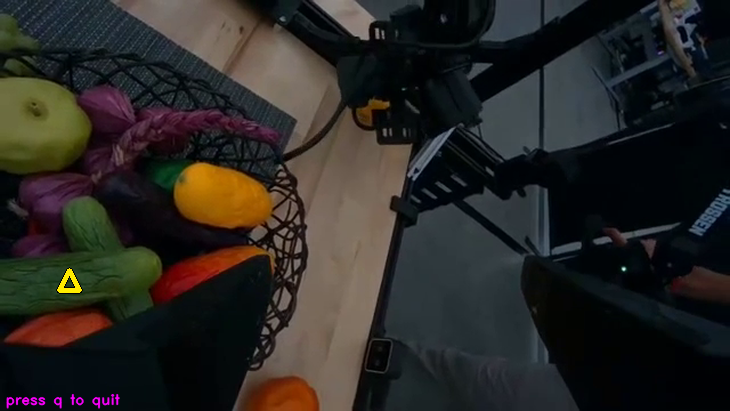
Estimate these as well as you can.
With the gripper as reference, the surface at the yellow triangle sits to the left.
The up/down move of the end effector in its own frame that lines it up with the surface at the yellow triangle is 0.069 metres down.
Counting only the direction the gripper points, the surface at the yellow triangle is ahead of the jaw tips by 0.110 metres.
